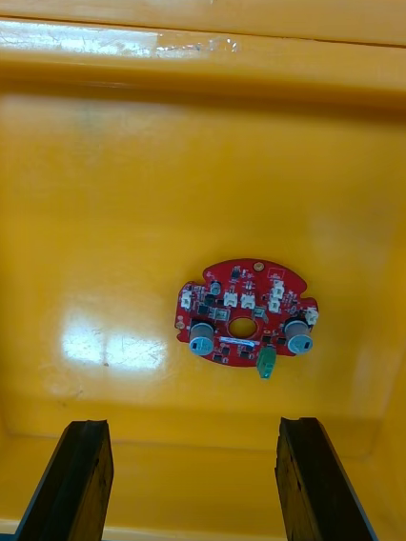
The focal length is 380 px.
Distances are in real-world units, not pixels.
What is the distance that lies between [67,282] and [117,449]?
0.486 ft

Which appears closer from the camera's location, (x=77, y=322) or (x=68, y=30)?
(x=68, y=30)

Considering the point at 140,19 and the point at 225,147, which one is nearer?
the point at 140,19

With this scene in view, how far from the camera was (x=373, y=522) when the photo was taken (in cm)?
26.7

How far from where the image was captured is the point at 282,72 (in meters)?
0.144

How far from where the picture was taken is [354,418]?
0.970 ft

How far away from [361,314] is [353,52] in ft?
0.560

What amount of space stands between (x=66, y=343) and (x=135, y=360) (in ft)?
0.168

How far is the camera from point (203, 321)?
0.825 ft

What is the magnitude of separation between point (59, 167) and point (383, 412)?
0.956 ft

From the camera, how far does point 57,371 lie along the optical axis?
279 millimetres

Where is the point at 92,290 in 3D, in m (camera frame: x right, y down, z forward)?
(-0.074, 0.013, 0.251)

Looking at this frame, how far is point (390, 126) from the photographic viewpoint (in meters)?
0.208

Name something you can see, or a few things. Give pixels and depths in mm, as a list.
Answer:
- red board (245, 316): 248 mm

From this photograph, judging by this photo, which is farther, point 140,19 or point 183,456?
point 183,456

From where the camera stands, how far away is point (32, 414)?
0.297 metres

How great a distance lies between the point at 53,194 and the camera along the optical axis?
0.224m

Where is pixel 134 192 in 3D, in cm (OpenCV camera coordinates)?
(-4.1, -4.7, 22.4)
